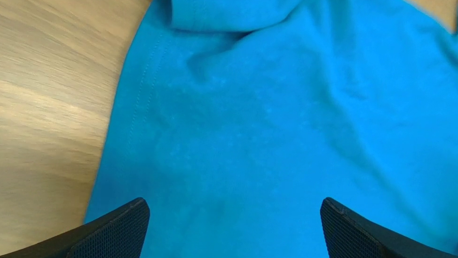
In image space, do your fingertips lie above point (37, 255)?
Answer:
yep
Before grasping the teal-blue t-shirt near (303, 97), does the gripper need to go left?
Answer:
nope
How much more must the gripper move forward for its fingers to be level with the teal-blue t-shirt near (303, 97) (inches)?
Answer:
5.2 inches
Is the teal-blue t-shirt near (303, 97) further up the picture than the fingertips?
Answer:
yep
